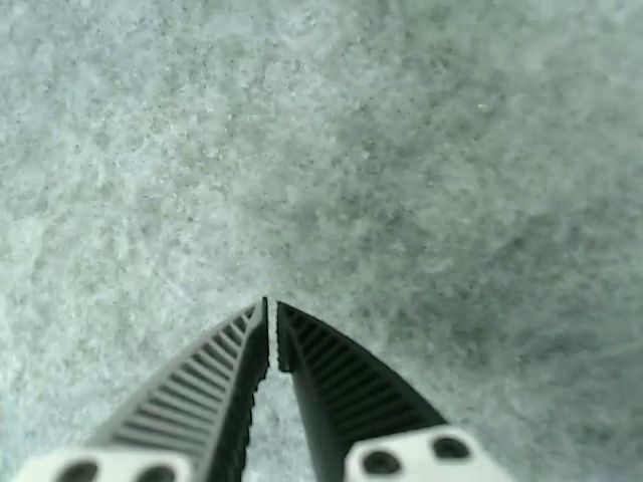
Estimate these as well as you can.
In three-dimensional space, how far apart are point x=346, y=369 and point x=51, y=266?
13 cm

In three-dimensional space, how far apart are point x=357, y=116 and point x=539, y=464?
11 cm

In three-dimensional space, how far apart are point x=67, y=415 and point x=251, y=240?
10 cm

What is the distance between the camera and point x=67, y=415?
17 cm

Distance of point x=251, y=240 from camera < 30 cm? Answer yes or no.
Yes

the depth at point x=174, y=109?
15 cm

